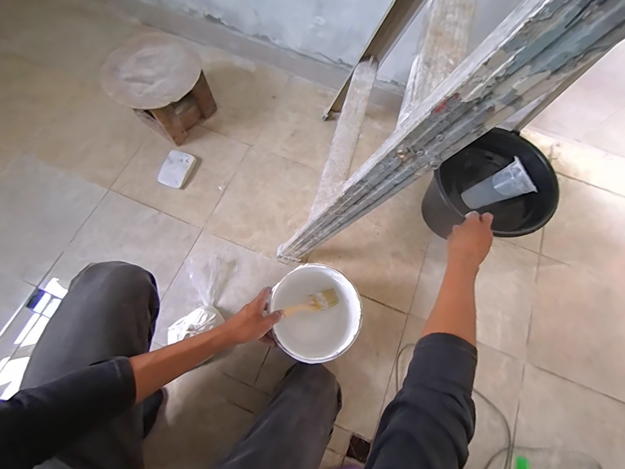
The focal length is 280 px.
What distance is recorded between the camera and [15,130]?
85.7 centimetres

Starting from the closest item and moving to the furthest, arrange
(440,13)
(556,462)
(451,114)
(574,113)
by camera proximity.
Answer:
1. (451,114)
2. (440,13)
3. (556,462)
4. (574,113)

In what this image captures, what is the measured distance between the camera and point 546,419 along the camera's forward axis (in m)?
0.624

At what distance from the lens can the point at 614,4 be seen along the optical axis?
0.143 meters

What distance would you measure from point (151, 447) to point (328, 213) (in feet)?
2.076

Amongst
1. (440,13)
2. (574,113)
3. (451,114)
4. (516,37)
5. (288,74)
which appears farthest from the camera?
(574,113)

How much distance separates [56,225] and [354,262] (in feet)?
2.661

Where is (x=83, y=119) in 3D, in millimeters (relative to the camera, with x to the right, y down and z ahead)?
(-706, -356, 852)

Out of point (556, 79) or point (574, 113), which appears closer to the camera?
point (556, 79)

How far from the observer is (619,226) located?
792 mm

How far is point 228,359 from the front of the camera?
25.96 inches

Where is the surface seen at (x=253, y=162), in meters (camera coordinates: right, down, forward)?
(-0.176, -0.215, 0.824)

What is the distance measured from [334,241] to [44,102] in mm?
1025

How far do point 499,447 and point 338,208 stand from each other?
2.175 ft

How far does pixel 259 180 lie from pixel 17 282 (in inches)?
26.31

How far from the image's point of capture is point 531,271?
0.748 m

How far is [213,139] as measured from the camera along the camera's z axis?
32.90 inches

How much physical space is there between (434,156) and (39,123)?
46.02 inches

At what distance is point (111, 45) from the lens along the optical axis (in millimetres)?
1063

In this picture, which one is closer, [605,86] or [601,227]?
[601,227]

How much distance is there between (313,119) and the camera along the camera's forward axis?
86.6cm

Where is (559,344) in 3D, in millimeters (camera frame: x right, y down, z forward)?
(599, 267, 670)

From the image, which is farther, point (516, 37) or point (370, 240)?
point (370, 240)
